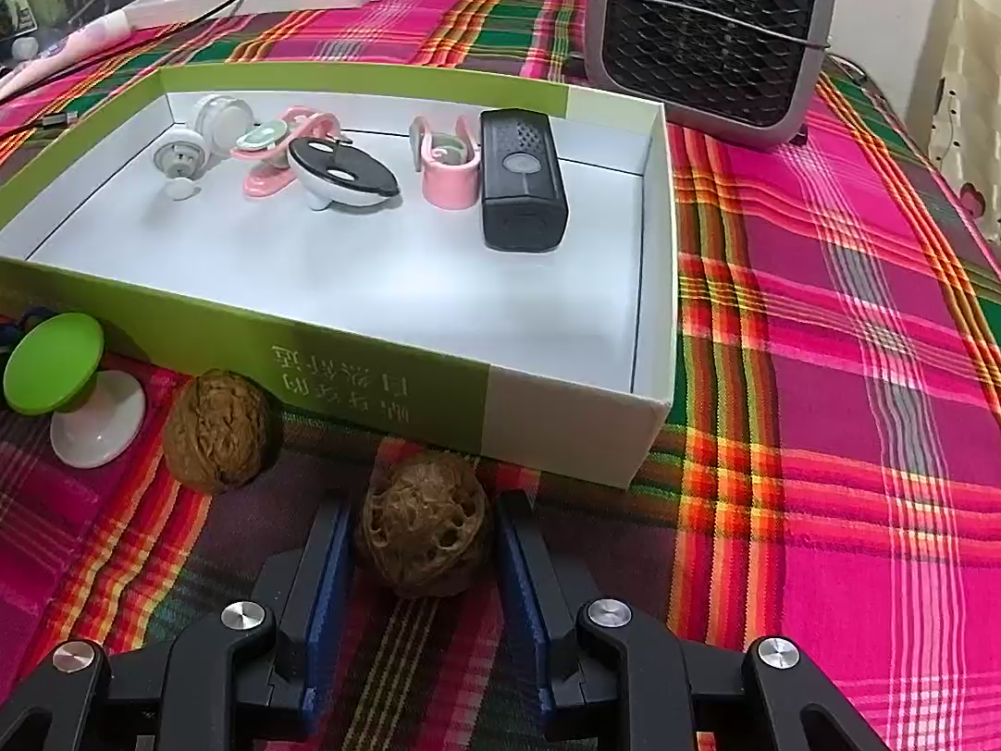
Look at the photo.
<question>After a pan to centre the green knob that stops halfway, on which side of centre does the green knob remain, right or left?
[A] right
[B] left</question>
<answer>[B]</answer>
<question>Is the green knob lost if only the right half of the frame is kept?
[A] yes
[B] no</question>
<answer>[A]</answer>
